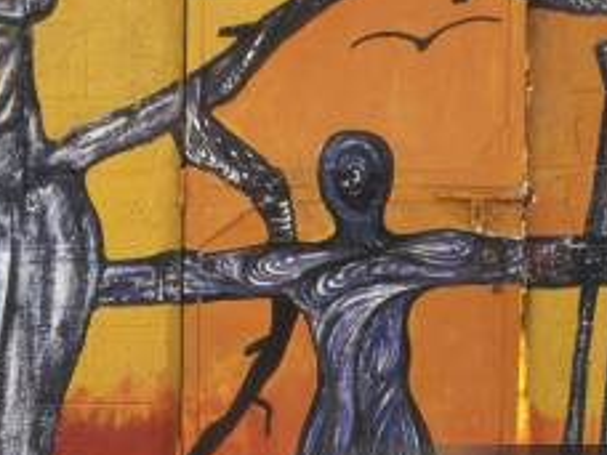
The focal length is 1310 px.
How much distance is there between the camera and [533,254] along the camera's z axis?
453 centimetres

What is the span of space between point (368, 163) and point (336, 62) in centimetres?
36

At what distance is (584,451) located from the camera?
451 cm

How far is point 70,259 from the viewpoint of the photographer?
176 inches

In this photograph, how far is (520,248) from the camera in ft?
14.8

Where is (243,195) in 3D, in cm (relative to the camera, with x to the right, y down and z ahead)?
(-21, -11, 447)

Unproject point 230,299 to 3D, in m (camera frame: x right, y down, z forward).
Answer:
(-0.25, 0.25, 4.46)

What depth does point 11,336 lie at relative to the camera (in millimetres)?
4440

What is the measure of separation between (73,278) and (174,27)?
92cm

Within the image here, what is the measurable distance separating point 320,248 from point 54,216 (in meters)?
0.92

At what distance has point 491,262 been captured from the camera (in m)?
4.49

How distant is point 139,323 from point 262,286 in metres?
0.44

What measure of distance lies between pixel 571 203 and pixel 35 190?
71.8 inches

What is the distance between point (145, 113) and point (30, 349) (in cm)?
90

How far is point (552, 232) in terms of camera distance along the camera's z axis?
4547 mm

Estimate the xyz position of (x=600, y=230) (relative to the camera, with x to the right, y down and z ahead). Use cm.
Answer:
(100, 2, 456)

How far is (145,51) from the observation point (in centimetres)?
452

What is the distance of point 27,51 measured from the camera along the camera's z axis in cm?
450
